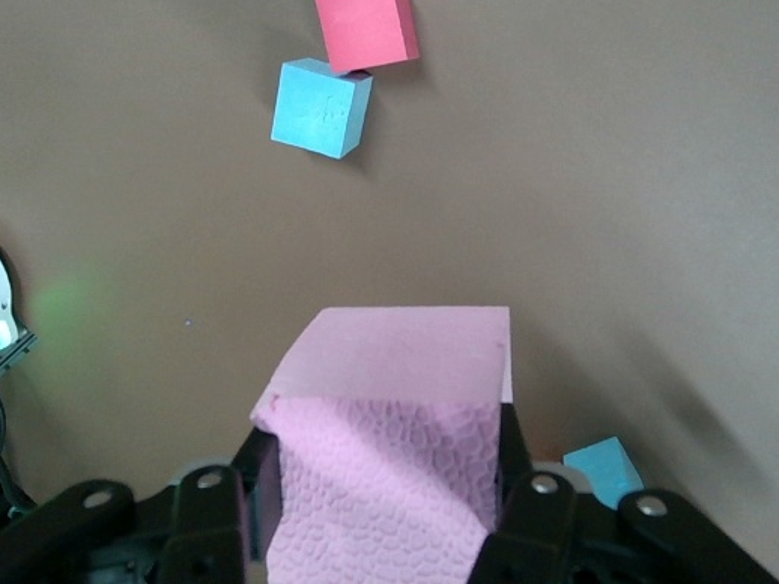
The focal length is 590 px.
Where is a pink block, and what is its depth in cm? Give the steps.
Pixel: (382, 402)
Edges: (280, 445), (497, 445)
Span in the image = 497 - 280 = 217 px
Physical span ≈ 5.2 cm
Distance = focal length · physical span / span in the image = 590 · 5.2 / 217 = 14.1 cm
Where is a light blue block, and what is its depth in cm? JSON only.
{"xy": [322, 106], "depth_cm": 44.9}
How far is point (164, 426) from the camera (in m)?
0.66
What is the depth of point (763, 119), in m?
0.46
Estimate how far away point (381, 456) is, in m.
0.13
